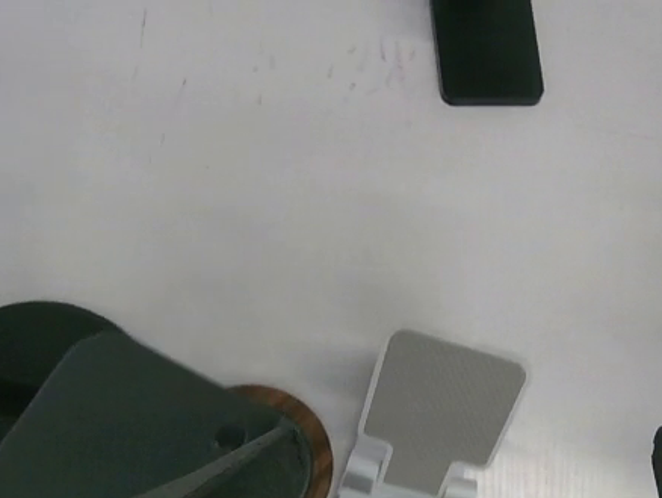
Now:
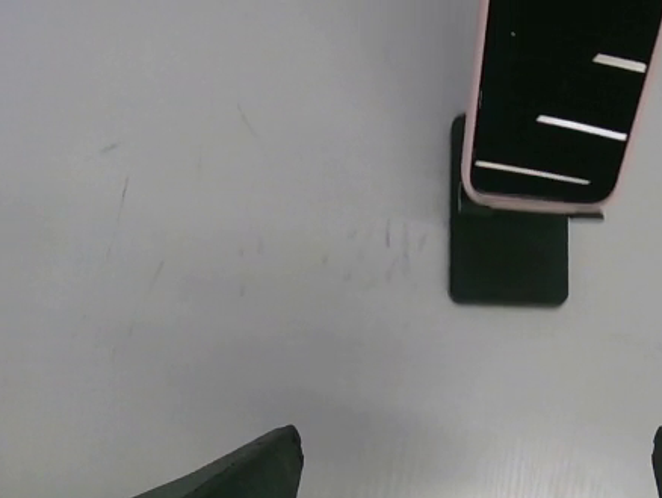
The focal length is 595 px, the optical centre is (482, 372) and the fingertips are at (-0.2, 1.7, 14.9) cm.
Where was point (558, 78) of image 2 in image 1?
out of view
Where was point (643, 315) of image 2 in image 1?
[609, 101]
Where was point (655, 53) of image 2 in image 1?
out of view
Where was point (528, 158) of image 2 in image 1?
out of view
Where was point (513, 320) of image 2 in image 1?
[498, 113]
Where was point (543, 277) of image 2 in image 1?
[519, 66]
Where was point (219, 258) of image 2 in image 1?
[236, 74]
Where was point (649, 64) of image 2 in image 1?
out of view
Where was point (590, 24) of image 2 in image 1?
out of view
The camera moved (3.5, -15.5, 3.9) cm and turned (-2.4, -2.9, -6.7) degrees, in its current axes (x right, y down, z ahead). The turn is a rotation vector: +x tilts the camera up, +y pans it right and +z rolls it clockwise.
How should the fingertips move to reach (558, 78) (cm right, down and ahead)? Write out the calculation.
Match in image 1: out of view, so can't triangulate
Estimated depth ≈ 24.7 cm
Right of the camera = (x - centre x) · depth / focal length = (558 - 482) · 24.7 / 595 = 3.2 cm
Down from the camera = (y - centre y) · depth / focal length = (78 - 372) · 24.7 / 595 = -12.2 cm
From the fingertips = (right, down, depth) - fingertips = (3.2, -12.2, 24.7) - (-0.2, 1.7, 14.9) = (3.4, -13.9, 9.8) cm
Between the fingers? no
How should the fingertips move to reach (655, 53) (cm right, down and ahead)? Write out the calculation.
Match in image 1: out of view, so can't triangulate
Estimated depth ≈ 24.2 cm
Right of the camera = (x - centre x) · depth / focal length = (655 - 482) · 24.2 / 595 = 7.0 cm
Down from the camera = (y - centre y) · depth / focal length = (53 - 372) · 24.2 / 595 = -13.0 cm
From the fingertips = (right, down, depth) - fingertips = (7.0, -13.0, 24.2) - (-0.2, 1.7, 14.9) = (7.2, -14.7, 9.3) cm
Between the fingers? no
